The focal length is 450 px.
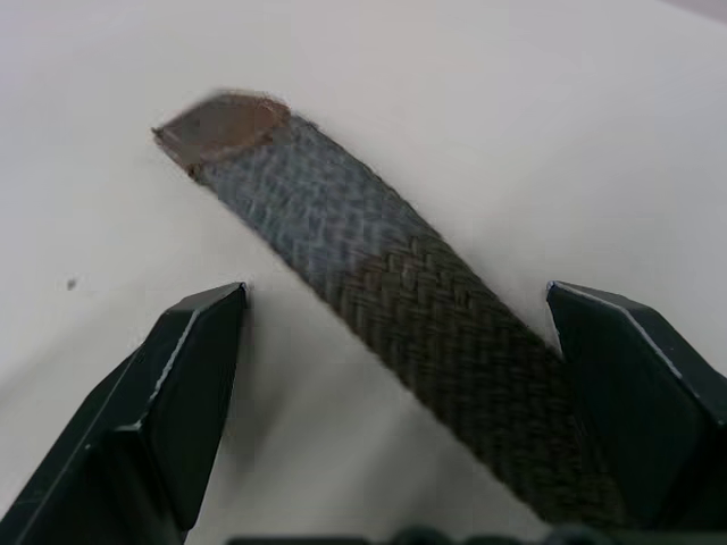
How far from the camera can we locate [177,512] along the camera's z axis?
2.56 inches

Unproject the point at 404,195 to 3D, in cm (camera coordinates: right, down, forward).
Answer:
(1.1, -2.0, 12.2)

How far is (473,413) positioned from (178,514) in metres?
0.051

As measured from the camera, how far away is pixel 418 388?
0.084m

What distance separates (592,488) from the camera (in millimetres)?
77

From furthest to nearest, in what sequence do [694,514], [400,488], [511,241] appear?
[511,241] > [400,488] > [694,514]

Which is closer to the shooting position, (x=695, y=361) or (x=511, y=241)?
(x=695, y=361)

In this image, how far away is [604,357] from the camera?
76 mm

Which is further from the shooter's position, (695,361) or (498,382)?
(498,382)

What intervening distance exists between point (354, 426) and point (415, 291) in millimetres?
31

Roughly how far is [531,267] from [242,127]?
79 mm

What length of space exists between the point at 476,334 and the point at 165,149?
9.7 cm

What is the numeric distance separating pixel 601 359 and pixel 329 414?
0.053m

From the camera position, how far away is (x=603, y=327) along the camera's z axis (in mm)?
76

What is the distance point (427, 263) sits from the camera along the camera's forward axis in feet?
0.307

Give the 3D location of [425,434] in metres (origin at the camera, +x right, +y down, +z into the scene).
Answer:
(0.011, 0.030, 0.081)

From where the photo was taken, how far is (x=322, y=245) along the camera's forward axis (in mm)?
96

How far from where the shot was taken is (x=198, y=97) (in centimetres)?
13.8

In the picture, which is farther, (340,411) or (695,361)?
(340,411)

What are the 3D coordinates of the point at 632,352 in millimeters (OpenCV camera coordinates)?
(42, 13, 69)

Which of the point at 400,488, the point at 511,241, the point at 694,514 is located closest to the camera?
the point at 694,514

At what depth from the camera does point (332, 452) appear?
9.0 centimetres
